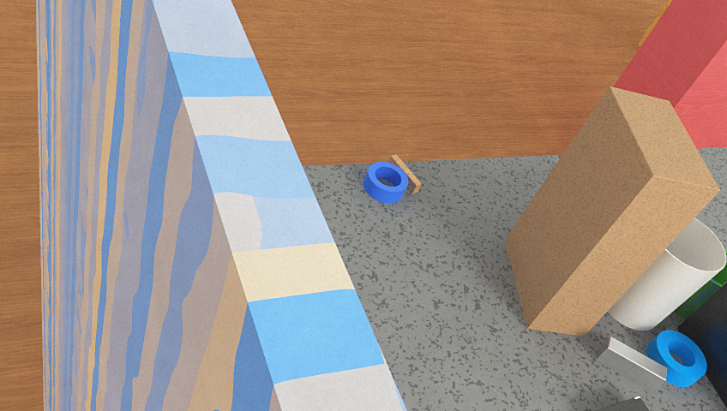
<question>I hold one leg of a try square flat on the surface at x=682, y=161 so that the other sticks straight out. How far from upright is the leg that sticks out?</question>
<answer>0 deg</answer>
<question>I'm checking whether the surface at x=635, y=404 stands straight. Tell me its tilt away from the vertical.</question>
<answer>90 deg</answer>
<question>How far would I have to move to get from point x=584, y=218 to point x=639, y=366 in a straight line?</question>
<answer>17 cm</answer>
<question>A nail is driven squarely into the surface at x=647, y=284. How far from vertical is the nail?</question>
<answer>87 deg</answer>
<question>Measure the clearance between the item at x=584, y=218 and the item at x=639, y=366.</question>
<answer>2 cm</answer>
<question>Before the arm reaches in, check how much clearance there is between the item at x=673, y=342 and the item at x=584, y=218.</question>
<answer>8 cm</answer>
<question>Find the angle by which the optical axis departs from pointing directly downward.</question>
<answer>47 deg</answer>
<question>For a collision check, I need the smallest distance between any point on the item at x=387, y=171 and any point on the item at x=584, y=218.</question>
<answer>13 cm</answer>
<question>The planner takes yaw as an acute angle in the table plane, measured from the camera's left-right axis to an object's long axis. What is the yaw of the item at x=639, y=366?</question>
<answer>25 deg</answer>
